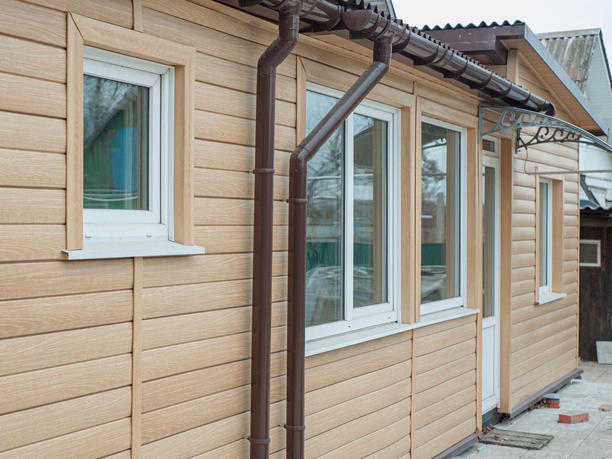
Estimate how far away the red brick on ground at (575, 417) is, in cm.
683.2
